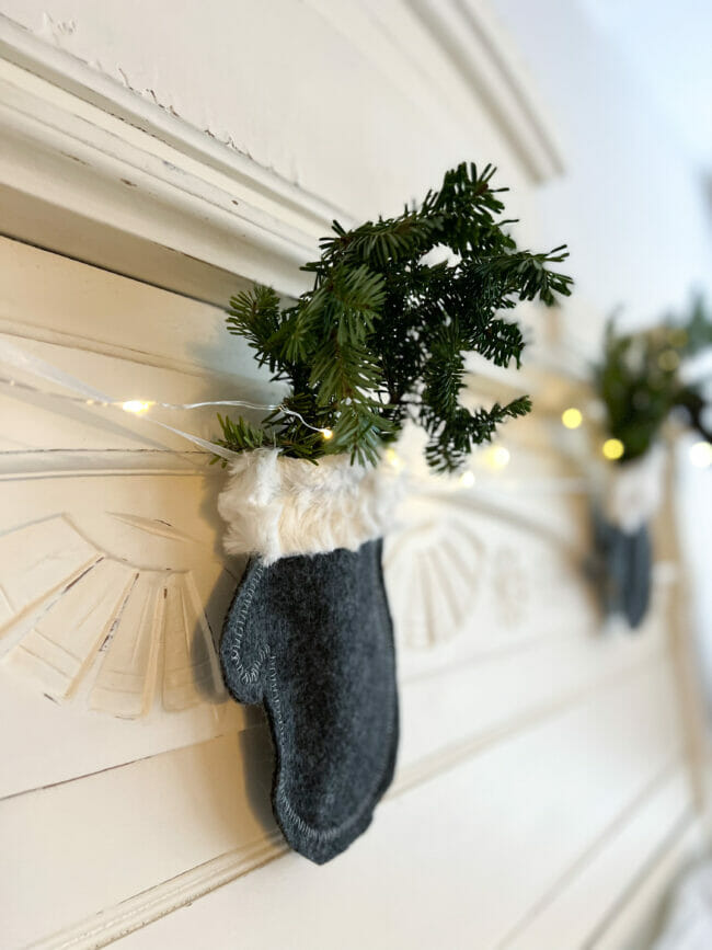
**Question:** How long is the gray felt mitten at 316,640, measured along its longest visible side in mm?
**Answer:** 204

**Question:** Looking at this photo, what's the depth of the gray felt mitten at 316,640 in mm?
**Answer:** 426

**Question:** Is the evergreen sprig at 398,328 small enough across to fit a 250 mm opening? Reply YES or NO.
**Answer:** YES.

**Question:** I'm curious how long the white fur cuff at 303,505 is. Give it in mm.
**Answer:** 89

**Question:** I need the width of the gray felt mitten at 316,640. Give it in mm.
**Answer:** 88

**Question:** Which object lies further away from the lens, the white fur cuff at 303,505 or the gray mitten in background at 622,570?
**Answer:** gray mitten in background

